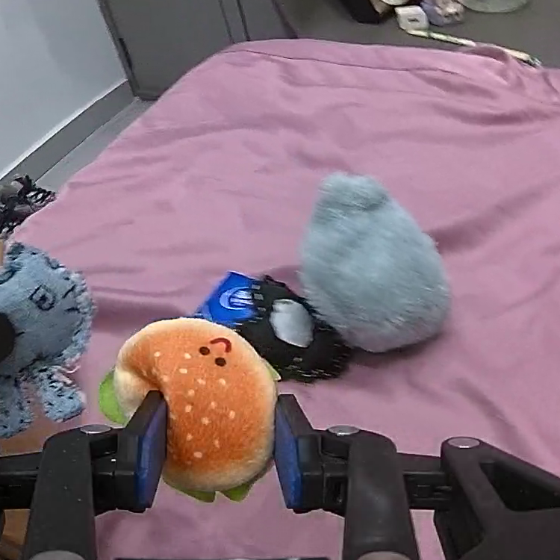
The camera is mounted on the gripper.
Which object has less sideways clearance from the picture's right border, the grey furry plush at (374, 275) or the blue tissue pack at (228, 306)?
the grey furry plush

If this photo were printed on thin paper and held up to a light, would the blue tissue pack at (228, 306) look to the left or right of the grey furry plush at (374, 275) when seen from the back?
right

